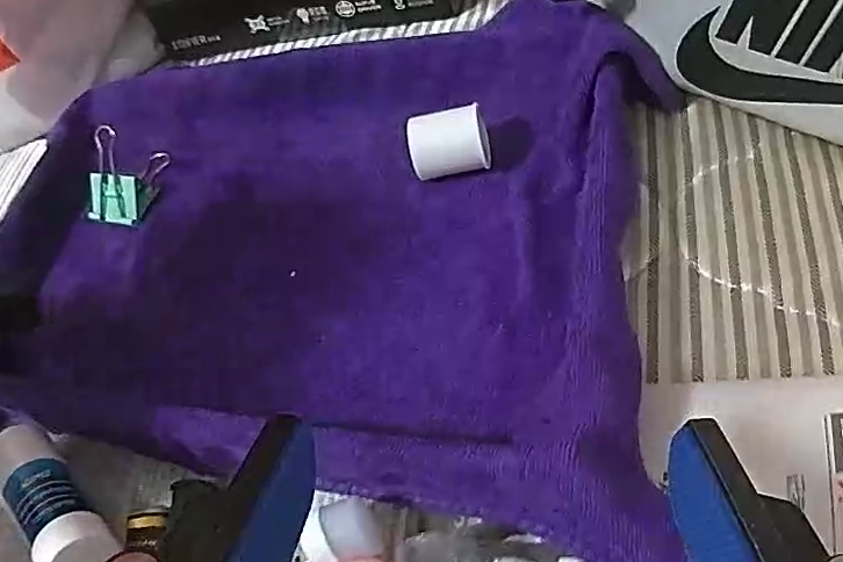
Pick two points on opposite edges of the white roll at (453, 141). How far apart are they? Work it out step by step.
Actual size ≈ 3.5 cm
Edges: (409, 151), (487, 134)
Apparent size = √((487 − 409)² + (151 − 134)²) = 80 px
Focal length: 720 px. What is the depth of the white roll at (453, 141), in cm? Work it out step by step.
Depth = focal length × actual size ÷ apparent size = 720 × 3.5 ÷ 80 = 31.5 cm
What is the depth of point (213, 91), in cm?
37.3
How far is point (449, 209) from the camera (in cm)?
30.6
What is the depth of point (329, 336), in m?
0.280
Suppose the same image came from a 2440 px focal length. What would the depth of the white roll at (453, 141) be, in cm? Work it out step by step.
Depth = focal length × actual size ÷ apparent size = 2440 × 3.5 ÷ 80 = 106.8 cm
